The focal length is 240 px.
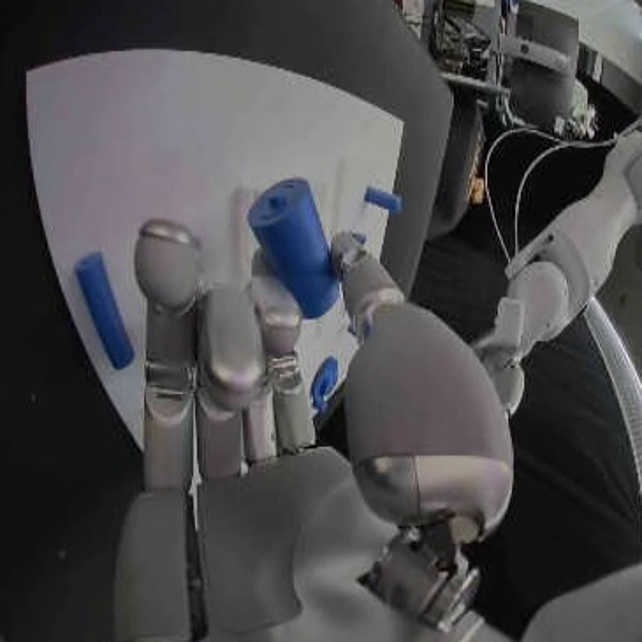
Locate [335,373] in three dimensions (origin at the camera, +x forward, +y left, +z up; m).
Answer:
(0.372, -0.023, -0.067)

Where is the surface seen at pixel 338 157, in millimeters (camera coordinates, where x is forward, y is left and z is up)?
(203, -17, 124)

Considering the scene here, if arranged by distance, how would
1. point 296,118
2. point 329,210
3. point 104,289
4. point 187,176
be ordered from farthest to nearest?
point 329,210, point 296,118, point 187,176, point 104,289

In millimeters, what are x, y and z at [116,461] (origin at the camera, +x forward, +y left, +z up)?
(125, 152, -86)

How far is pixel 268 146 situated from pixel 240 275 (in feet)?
0.25

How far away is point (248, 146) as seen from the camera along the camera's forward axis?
130 mm

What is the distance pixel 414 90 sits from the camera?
0.948ft

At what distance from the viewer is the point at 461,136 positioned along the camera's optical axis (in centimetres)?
108.7

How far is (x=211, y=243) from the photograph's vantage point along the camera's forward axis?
13.7cm

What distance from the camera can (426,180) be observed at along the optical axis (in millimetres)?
494

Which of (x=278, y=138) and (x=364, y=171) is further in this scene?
(x=364, y=171)

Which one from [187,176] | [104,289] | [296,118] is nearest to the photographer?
[104,289]

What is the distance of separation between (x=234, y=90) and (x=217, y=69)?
0.01 meters

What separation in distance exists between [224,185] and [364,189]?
18.1cm

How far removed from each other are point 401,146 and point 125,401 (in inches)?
16.38

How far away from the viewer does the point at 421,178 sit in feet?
1.49

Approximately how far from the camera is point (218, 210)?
0.13 meters

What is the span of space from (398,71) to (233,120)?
261 mm

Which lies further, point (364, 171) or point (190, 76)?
point (364, 171)

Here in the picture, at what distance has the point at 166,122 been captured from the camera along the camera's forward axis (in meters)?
0.09

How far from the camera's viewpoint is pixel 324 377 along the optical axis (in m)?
0.35

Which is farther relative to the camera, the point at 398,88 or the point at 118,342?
the point at 398,88

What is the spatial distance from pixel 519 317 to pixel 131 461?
40.7 centimetres
